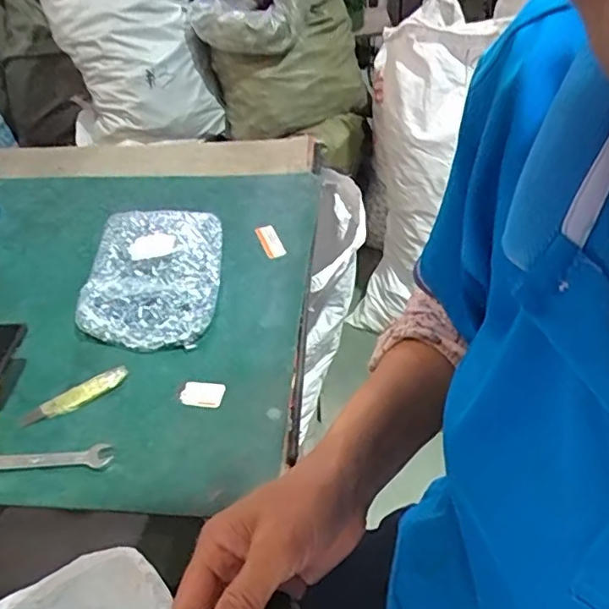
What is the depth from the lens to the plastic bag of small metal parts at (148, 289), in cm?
72.5
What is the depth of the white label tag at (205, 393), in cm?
59.3
